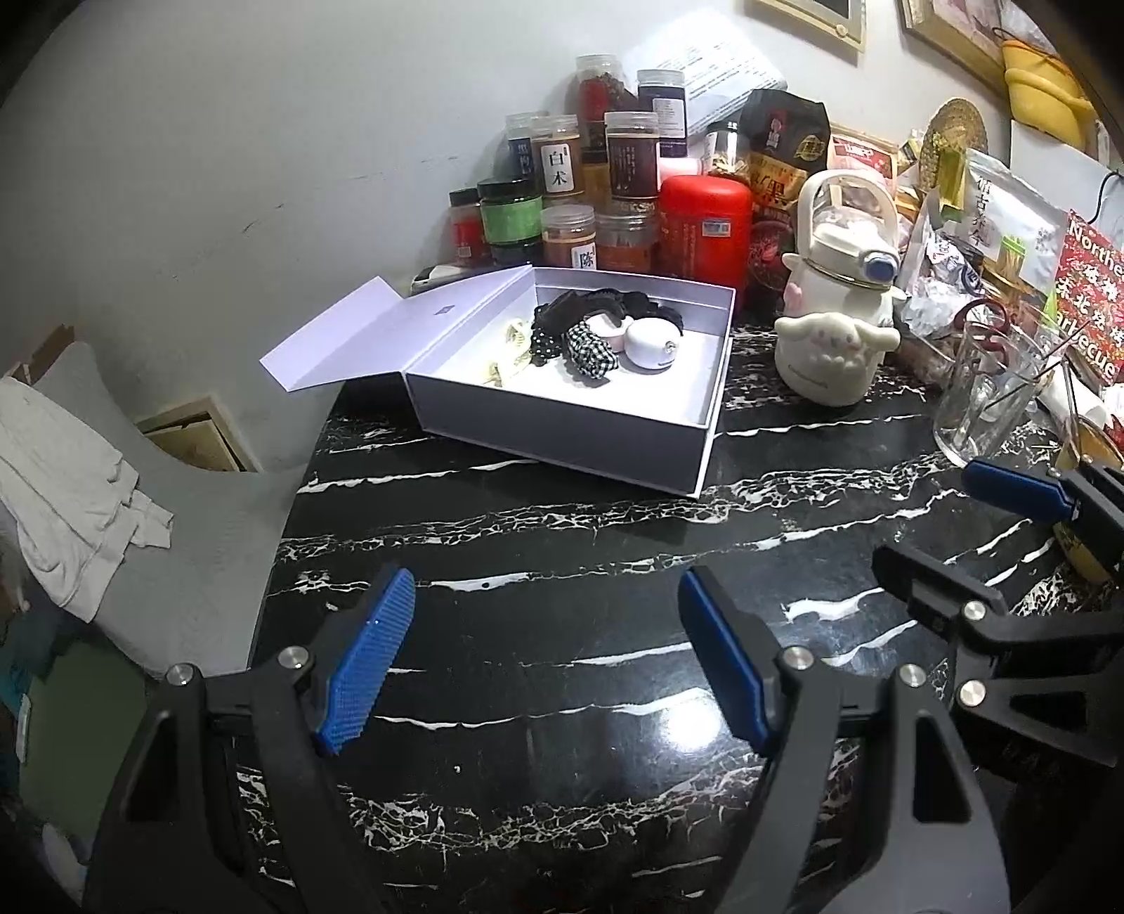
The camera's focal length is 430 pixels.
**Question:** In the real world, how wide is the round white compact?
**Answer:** Somewhere near 0.050 m.

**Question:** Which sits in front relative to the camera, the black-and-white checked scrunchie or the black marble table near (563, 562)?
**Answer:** The nearer one is the black marble table.

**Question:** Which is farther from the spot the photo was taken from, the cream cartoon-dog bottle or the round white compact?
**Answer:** The round white compact is deeper.

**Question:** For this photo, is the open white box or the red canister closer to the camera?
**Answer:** The open white box, it seems.

